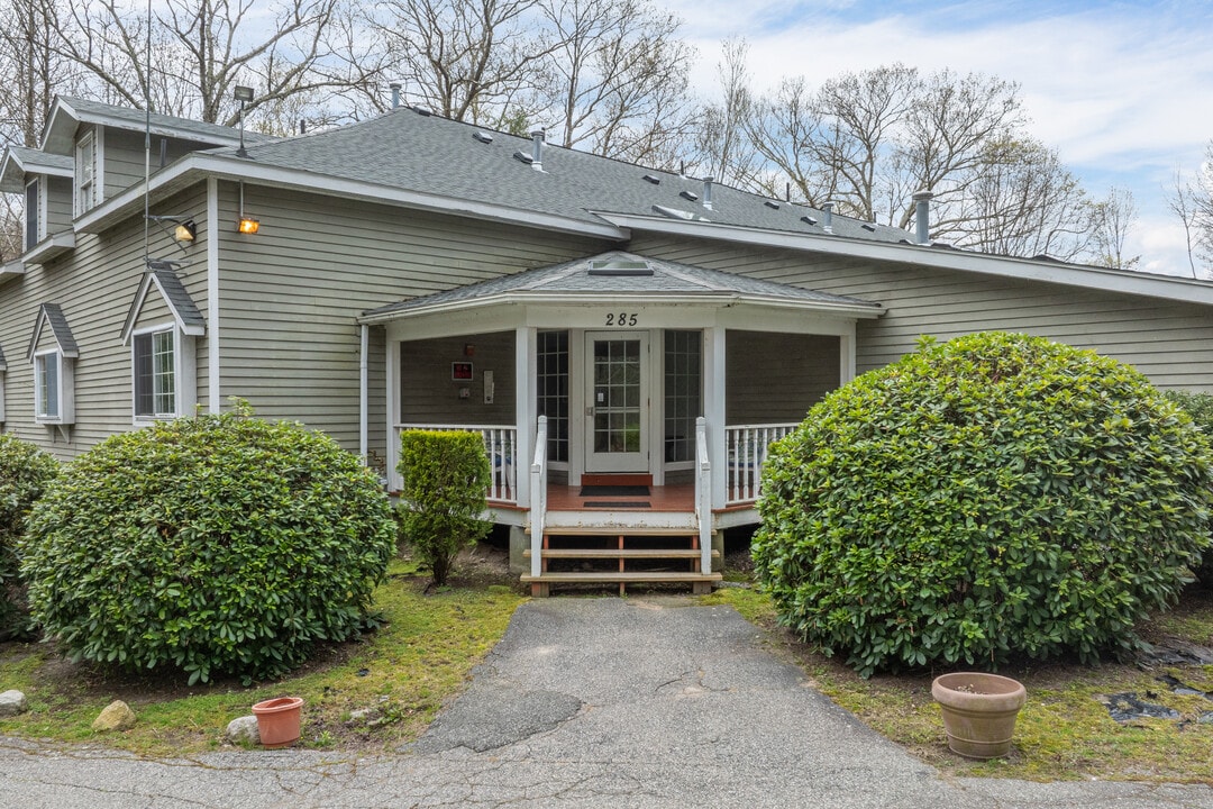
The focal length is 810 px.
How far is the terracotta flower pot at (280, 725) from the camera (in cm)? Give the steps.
Endpoints: (252, 708), (301, 708)
Physical size ~ 23.6 cm
Size in pixels = 301 - 252 = 49 px
Distance from the camera = focal length * physical size / size in pixels = 810 * 23.6 / 49 = 390.1 cm
